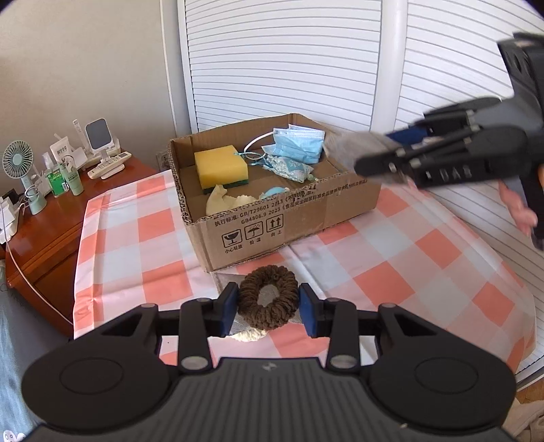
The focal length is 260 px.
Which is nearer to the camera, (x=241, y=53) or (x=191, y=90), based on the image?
(x=241, y=53)

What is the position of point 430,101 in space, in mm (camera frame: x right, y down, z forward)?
(295, -230, 352)

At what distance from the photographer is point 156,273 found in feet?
0.902

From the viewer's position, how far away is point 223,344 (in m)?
0.215

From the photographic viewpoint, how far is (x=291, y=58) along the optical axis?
53.0 cm

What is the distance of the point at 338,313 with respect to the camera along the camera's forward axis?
87 mm

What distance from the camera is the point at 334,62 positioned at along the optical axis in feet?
1.526

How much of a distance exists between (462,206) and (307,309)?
0.490m

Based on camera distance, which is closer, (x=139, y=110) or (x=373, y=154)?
(x=373, y=154)

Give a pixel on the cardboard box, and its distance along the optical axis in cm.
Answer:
(289, 218), 27.2 cm

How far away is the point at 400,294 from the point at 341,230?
0.114m

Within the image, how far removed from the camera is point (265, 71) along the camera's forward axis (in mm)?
602

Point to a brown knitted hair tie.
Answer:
(269, 298)

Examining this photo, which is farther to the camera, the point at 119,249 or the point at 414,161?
the point at 119,249

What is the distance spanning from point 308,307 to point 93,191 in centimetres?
62.6

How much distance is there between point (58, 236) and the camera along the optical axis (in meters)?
0.405

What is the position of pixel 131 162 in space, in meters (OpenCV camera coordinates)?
(-0.387, -0.184, 0.623)

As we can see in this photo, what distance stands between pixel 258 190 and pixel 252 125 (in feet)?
0.532

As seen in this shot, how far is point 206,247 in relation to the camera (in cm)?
24.5

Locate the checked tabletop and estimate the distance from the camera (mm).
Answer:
(425, 269), 263 mm
